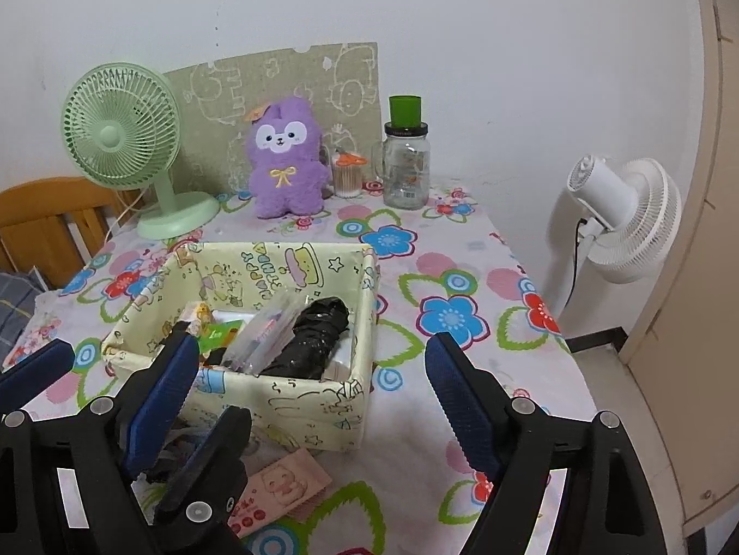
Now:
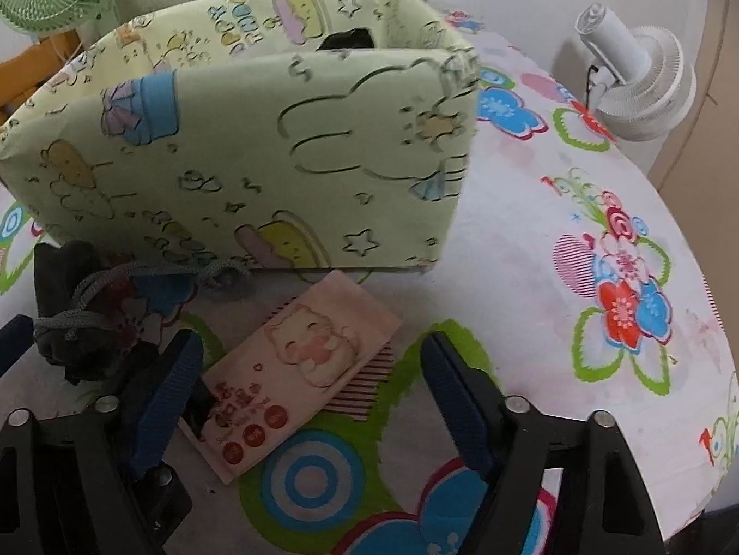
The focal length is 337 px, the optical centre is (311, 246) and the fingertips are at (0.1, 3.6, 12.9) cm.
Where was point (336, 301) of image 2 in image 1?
[299, 465]
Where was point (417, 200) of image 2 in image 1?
[338, 428]
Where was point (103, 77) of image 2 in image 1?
[169, 295]
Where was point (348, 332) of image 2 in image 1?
[302, 481]
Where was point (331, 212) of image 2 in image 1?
[296, 428]
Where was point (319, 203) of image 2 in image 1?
[289, 425]
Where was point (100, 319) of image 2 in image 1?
[170, 454]
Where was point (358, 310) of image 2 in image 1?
[310, 471]
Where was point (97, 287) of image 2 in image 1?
[171, 439]
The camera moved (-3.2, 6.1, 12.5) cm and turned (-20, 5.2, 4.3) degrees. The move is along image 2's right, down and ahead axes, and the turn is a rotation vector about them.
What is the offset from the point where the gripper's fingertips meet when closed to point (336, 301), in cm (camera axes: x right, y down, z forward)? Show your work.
Same point in image 1: (299, 465)
Lens distortion: significant, but it mostly cancels in the depth
Without the rotation = (299, 465) rotated by (20, -5.2, -4.3) degrees = (282, 326)
Disparity in x = 282 − 336 = -54 px
Pixels from centre = 282 − 311 = -29 px
Depth = (focal length × move right − pixels from centre × move ahead) ÷ disparity = (337 × (-3.2) − (-29) × 12.5) ÷ (-54) = (-1078.4 − (-362.5)) ÷ (-54) = -715.9 ÷ (-54) = 13.3 cm
Right of the camera = (x − centre x) × depth ÷ focal length = (336 − 311) × 13.3 ÷ 337 = 1.0 cm
Down from the camera = (y − centre y) × depth ÷ focal length = (301 − 246) × 13.3 ÷ 337 = 2.2 cm
Offset = (right, down, depth) − fingertips = (1.0, 2.2, 13.3) − (0.1, 3.6, 12.9) = (0.9, -1.4, 0.4) cm
Between the fingers? maybe
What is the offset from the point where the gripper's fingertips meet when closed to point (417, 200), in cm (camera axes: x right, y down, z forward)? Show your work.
Same point in image 1: (338, 428)
Lens distortion: significant, but it mostly cancels in the depth
Without the rotation = (338, 428) rotated by (20, -5.2, -4.3) degrees = (314, 294)
Disparity in x = 314 − 417 = -103 px
Pixels from centre = 314 − 311 = 3 px
Depth = (focal length × move right − pixels from centre × move ahead) ÷ disparity = (337 × (-3.2) − 3 × 12.5) ÷ (-103) = (-1078.4 − 37.5) ÷ (-103) = -1115.9 ÷ (-103) = 10.8 cm
Right of the camera ≈ 3.6 cm
Down from the camera ≈ -1.6 cm
Offset = (right, down, depth) − fingertips = (3.6, -1.6, 10.8) − (0.1, 3.6, 12.9) = (3.5, -5.2, -2.1) cm
Between the fingers? no
